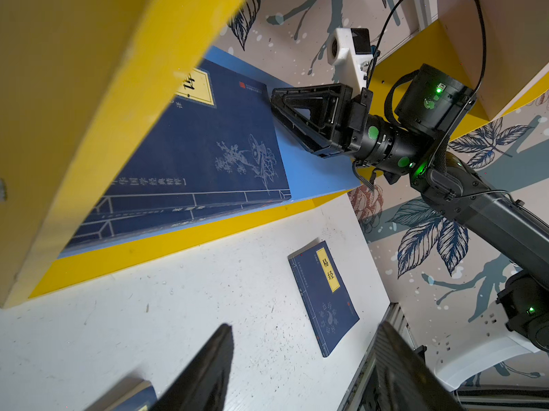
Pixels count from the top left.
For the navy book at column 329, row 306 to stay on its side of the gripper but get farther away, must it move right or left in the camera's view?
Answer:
Right
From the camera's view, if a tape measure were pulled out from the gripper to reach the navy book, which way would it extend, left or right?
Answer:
Right
